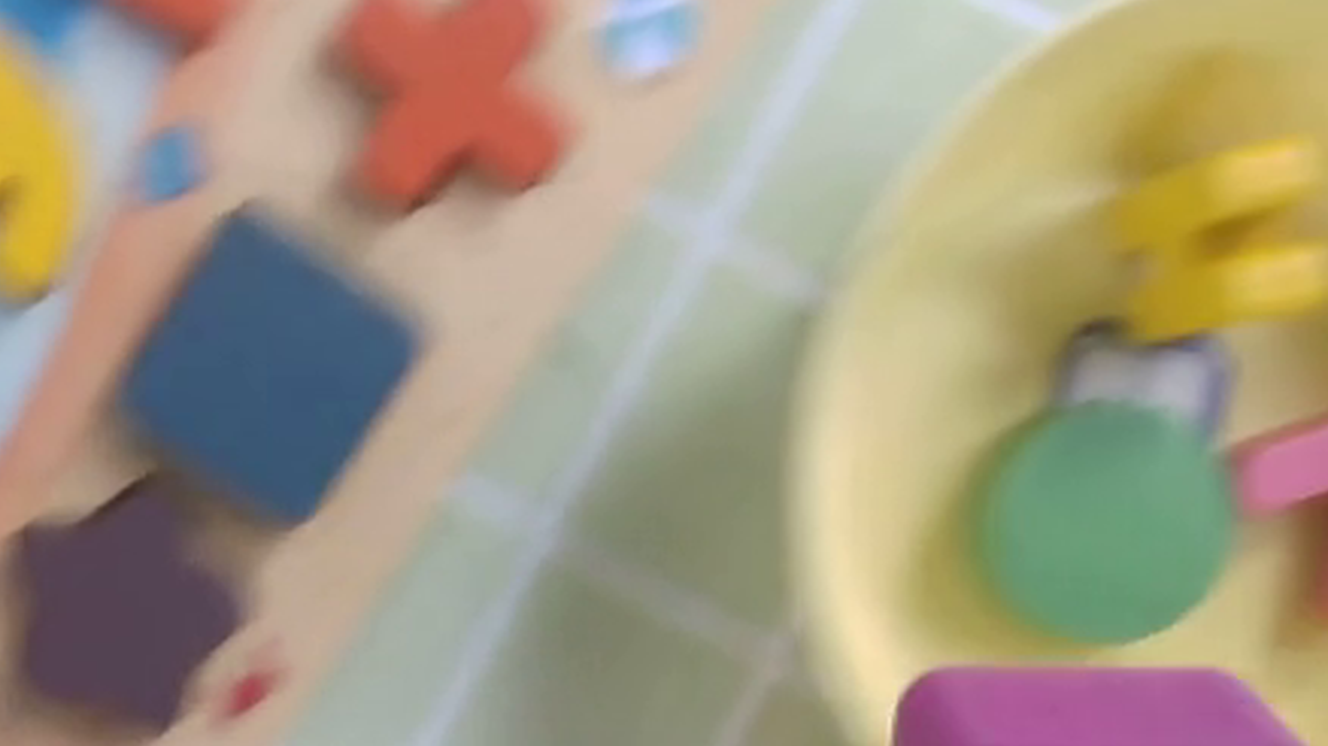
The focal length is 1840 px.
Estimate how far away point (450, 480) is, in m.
0.265
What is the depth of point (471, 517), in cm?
26.5
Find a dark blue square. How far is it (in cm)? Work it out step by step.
Location: (265, 362)
Edge pixels: (189, 478), (337, 266)
Size in the image = sqrt((337 - 189)**2 + (478 - 266)**2) = 259 px
Actual size ~ 3.6 cm
Distance from the camera = focal length * actual size / size in the image = 1840 * 3.6 / 259 = 25.6 cm
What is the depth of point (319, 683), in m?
0.265
